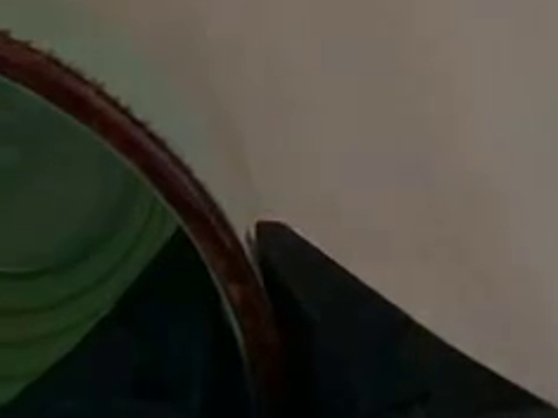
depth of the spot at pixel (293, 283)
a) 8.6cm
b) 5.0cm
a) 8.6cm

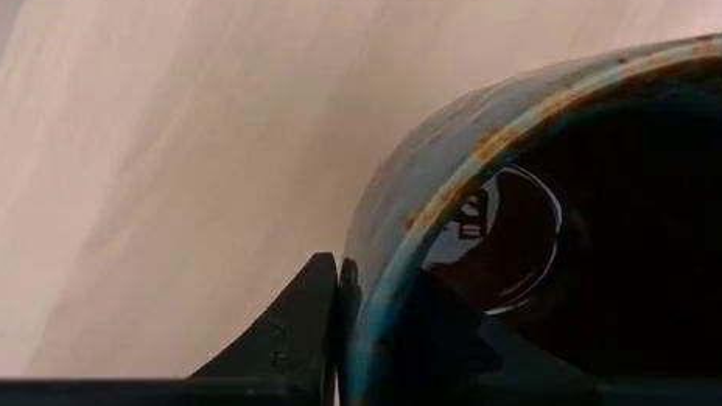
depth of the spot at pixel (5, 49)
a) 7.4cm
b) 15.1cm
b) 15.1cm

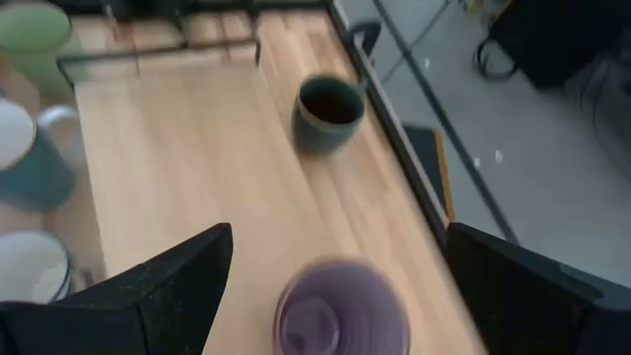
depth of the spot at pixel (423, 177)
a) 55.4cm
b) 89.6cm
a) 55.4cm

